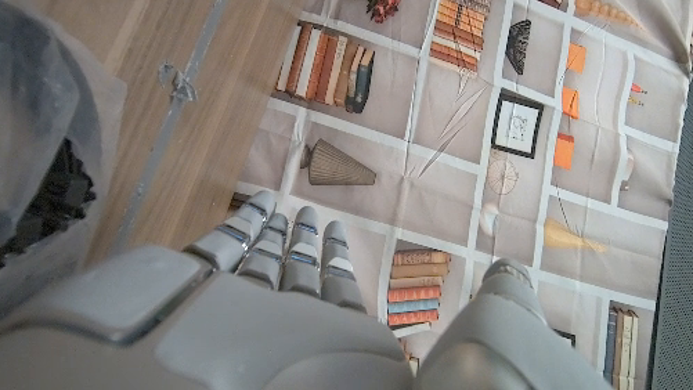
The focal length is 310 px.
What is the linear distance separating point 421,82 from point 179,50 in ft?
1.530

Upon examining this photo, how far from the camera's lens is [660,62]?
27.76 inches

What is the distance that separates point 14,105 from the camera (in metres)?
0.100

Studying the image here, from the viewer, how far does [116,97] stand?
0.178m

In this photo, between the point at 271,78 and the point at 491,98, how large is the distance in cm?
42.4

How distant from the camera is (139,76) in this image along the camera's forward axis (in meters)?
0.200

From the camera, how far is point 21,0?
10.2 centimetres

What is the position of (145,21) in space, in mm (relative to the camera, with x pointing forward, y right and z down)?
(193, -122, -96)

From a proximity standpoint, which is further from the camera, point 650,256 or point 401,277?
point 650,256

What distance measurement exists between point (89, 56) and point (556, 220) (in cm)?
71.8

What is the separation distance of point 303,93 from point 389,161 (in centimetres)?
19.1

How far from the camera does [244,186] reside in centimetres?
51.3

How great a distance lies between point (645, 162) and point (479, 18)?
1.487ft

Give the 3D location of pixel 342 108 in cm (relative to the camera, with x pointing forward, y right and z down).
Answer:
(57.1, -0.8, -14.3)

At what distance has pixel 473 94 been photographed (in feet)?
2.033

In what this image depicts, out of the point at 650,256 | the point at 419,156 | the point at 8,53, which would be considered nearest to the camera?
the point at 8,53

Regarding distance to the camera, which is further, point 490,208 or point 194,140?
point 490,208

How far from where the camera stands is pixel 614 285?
0.613 meters

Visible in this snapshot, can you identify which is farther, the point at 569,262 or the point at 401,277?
the point at 569,262

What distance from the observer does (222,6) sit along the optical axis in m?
0.283

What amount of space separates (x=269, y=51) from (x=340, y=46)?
17.3cm

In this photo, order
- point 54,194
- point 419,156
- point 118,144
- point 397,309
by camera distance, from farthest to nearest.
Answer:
point 419,156
point 397,309
point 118,144
point 54,194

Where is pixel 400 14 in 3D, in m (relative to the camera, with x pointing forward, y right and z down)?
(0.620, 0.104, -0.320)
